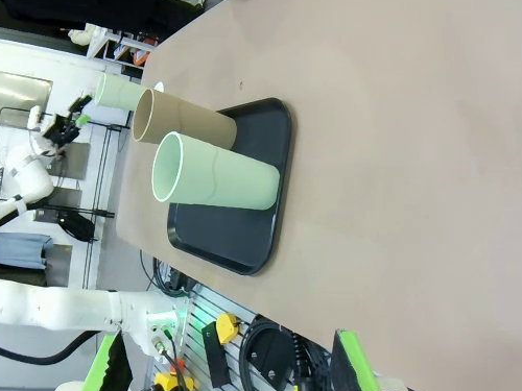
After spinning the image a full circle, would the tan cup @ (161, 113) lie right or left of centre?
left
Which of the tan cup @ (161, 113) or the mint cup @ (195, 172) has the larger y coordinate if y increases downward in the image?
the mint cup
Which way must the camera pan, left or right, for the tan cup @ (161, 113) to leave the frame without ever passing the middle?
right
